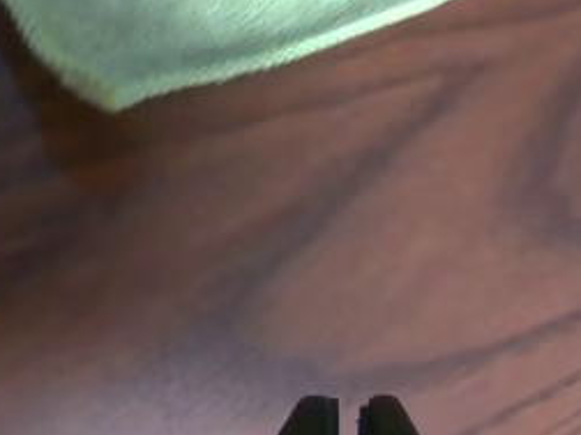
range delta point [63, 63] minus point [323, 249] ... -3.2 centimetres
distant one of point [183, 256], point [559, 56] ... point [559, 56]
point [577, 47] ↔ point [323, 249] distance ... 9.8 centimetres
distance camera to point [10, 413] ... 15.8 centimetres
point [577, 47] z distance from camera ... 20.9 centimetres
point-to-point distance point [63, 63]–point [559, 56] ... 13.5 centimetres
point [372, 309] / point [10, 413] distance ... 8.3 centimetres
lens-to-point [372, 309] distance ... 18.4 centimetres
